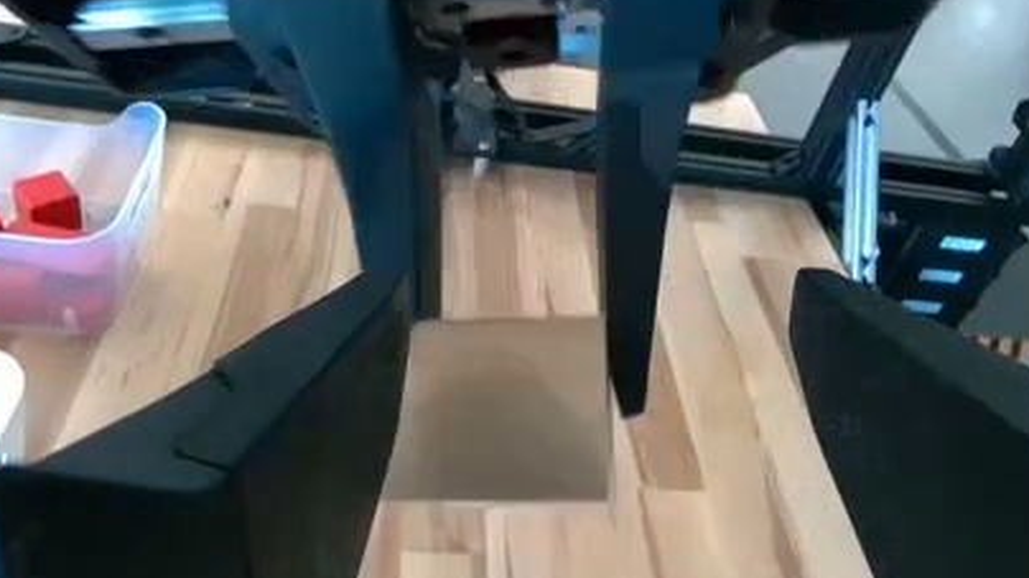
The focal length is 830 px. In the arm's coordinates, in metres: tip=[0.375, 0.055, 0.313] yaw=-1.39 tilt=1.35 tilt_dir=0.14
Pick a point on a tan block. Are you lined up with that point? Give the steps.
Tan block: at (495, 426)
Spot straight below the gripper: (587, 396)
Offset right in the picture ≈ -0.013 m
Offset up in the picture ≈ -0.004 m
Picture right, in the arm's axes = (cos(yaw), sin(yaw)) = (cos(-1.39), sin(-1.39)) = (0.180, -0.984)
Picture up, in the arm's axes = (-sin(yaw), cos(yaw)) = (0.984, 0.180)
Move = offset right · picture right + offset up · picture up = -0.013 · (0.180, -0.984) + (-0.004) · (0.984, 0.180) = (-0.006, 0.012) m
New position = tip + move = (0.375, 0.055) + (-0.006, 0.012) = (0.369, 0.067) m
Length of the move = √((-0.006)² + 0.012²) = 0.013 m
Lined up (within 0.02 m)? 0.013 < 0.02, so yes
